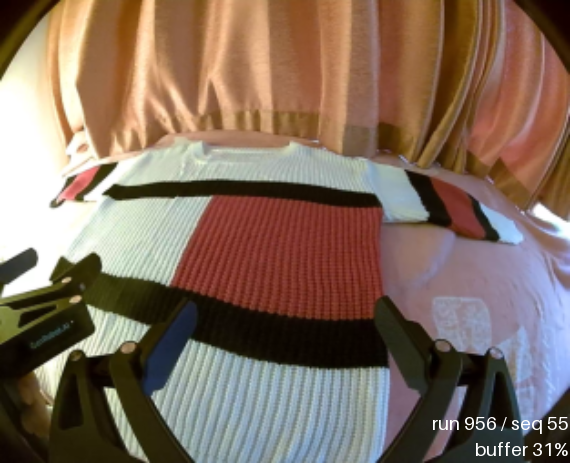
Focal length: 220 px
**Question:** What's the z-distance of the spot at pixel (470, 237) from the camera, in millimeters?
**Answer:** 251mm

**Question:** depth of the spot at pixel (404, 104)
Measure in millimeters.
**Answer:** 337mm

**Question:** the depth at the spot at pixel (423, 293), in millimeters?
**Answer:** 192mm

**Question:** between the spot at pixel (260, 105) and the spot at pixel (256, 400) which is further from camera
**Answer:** the spot at pixel (260, 105)

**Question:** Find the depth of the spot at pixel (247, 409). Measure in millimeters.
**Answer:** 123mm

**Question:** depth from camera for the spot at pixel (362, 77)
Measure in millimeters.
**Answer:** 293mm

